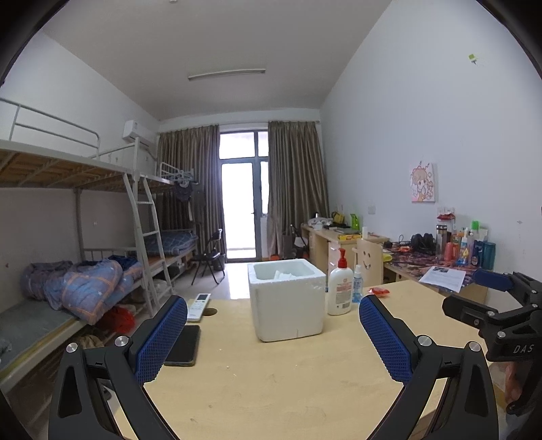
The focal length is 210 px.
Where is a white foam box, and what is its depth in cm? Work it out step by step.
Pixel: (286, 300)
Opposite edges: (250, 303), (325, 297)
Size in pixels = sqrt((325 - 250)**2 + (303 - 297)**2) = 75 px
True size ~ 17.2 cm
Depth = focal length * true size / size in pixels = 210 * 17.2 / 75 = 48.2 cm
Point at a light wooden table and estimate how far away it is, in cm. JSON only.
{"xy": [271, 379], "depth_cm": 33.3}
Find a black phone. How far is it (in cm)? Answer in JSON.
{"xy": [183, 345], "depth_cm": 41.2}
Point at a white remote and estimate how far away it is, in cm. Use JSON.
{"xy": [199, 301], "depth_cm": 64.7}
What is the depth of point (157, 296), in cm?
172.4
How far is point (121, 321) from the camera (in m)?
1.325
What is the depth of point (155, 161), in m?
3.577
